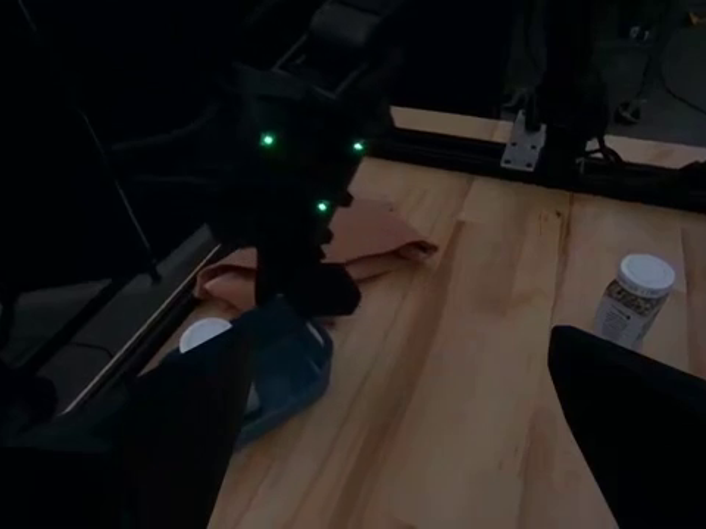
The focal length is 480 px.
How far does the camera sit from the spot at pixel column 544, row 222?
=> 64.3 centimetres.
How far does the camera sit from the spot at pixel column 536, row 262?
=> 58.6 centimetres.
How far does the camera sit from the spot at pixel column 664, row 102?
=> 251.1 centimetres.
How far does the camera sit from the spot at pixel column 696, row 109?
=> 244.5 centimetres.
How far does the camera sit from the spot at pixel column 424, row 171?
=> 75.8 centimetres.
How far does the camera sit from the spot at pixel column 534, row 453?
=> 41.2 centimetres.
